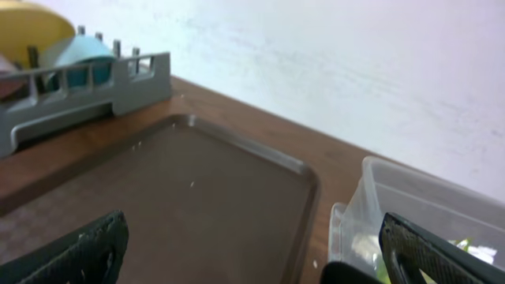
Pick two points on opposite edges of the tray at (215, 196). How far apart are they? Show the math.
True size ≈ 35.3 cm
Edge pixels: (35, 199), (317, 199)
Apparent size = 317 - 35 = 282 px
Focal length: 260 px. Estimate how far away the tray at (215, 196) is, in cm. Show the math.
Depth = focal length * true size / apparent size = 260 * 35.3 / 282 = 32.5 cm
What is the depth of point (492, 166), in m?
0.51
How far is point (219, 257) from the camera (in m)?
0.27
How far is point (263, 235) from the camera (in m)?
0.31
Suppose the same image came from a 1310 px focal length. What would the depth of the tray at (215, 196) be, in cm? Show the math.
Depth = focal length * true size / apparent size = 1310 * 35.3 / 282 = 164.0 cm
